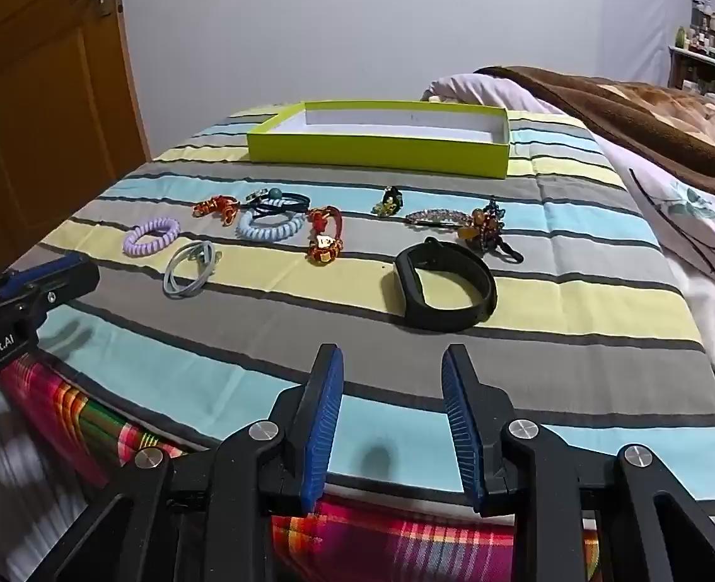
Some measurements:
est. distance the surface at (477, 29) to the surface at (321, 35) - 651 mm
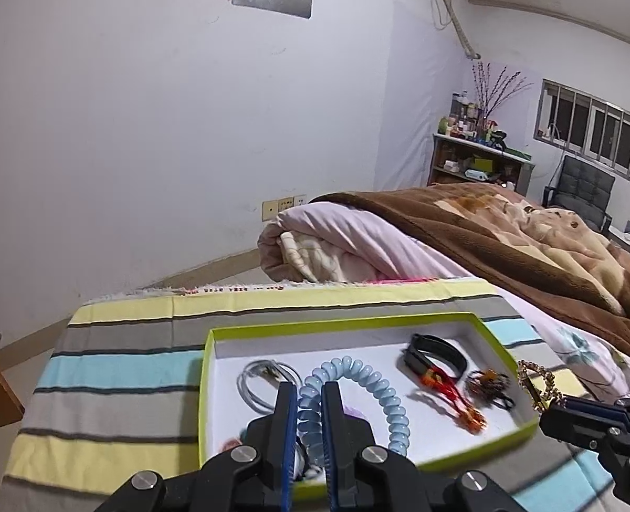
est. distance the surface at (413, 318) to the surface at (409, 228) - 372 mm
